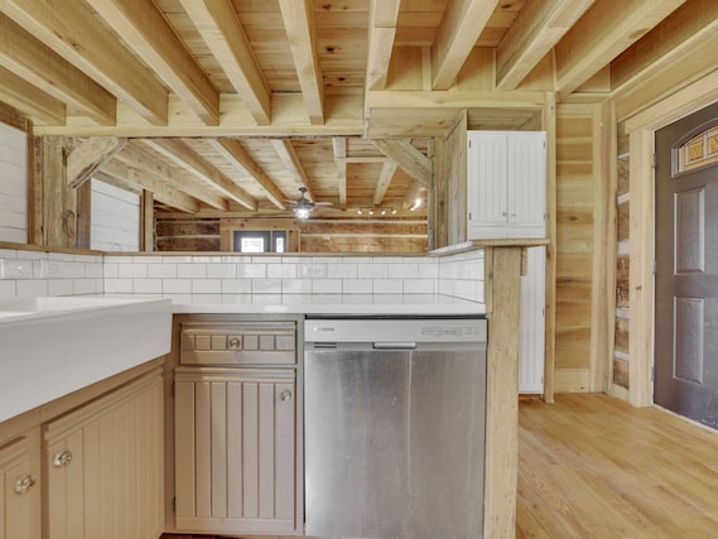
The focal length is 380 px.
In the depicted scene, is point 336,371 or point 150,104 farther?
point 150,104

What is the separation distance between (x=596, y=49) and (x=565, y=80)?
318 mm

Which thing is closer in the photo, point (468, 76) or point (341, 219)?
point (468, 76)

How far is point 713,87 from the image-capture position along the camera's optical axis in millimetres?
2287

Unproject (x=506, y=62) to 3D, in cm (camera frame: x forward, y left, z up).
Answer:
(214, -80, 114)

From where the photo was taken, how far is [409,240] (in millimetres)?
6660

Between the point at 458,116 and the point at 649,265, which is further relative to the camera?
the point at 649,265

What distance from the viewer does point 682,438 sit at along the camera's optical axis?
2.31 meters

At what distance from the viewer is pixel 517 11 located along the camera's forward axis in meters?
1.98

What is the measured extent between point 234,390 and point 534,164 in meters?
2.03

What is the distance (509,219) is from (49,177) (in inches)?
115

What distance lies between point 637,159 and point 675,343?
51.2 inches

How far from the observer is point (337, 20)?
1.93 m

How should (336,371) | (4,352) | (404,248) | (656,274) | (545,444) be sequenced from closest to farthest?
(4,352), (336,371), (545,444), (656,274), (404,248)

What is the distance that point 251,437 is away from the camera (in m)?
1.36

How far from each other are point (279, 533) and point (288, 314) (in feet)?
2.59

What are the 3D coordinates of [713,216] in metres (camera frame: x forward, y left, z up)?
(2.39, -2.12, 0.32)

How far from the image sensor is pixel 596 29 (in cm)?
204

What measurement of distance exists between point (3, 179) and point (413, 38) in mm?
2561

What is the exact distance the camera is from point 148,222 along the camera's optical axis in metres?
4.55

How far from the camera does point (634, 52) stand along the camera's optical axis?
105 inches

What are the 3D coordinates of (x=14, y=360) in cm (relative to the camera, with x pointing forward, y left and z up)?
(75, 70, -19)

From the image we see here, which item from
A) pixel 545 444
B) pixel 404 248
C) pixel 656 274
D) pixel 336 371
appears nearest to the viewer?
pixel 336 371
